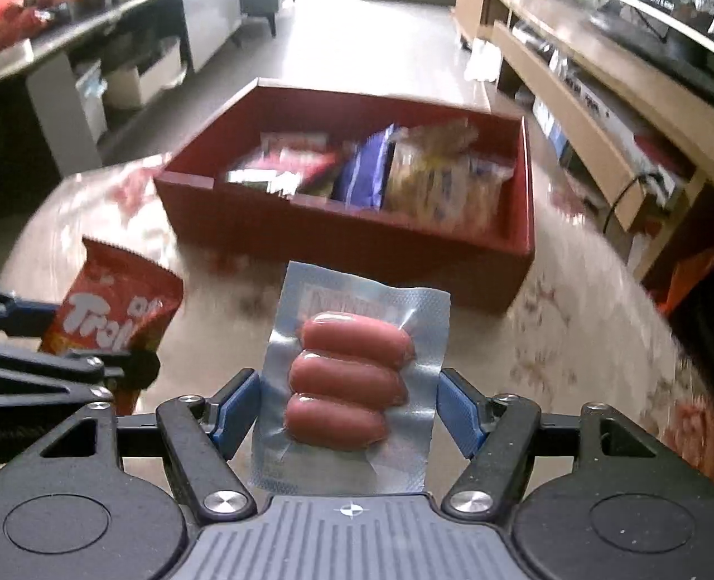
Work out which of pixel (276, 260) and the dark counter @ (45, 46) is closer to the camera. Pixel (276, 260).
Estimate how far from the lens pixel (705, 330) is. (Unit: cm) ~34.5 centimeters.
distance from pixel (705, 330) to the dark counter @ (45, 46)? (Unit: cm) ~103.3 centimeters.
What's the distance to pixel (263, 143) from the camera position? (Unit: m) ~0.395 meters.
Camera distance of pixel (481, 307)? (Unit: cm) ~28.7 centimeters.
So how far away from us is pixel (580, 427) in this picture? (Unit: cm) ~7.9 centimeters.
